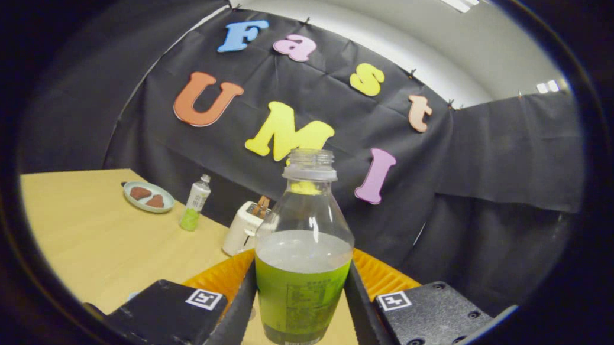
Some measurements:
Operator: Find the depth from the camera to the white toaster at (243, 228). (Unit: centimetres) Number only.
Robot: 49.3
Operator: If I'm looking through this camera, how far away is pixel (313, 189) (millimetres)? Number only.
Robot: 109
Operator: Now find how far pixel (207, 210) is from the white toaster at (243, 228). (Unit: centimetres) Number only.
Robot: 35.7
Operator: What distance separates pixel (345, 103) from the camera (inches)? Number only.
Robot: 34.7
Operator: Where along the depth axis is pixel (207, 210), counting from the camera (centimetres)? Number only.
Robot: 74.2
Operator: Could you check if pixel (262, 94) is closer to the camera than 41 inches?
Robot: Yes.
